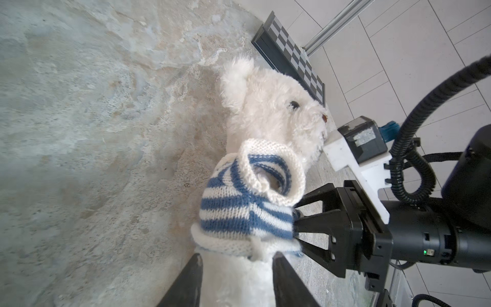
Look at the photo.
Sideways distance, fingertips to the teddy bear (centimeters)? Just the number. Use signs: + is right.
4
Looking at the wrist feed, should the fingers be moved up or down to point at the teddy bear?
up
camera to the knitted sweater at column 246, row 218 distance pls
I need it in centimeters. Just the number.
10
I'd like the distance from the camera to the teddy bear. I need it in centimeters. Just the number.
15
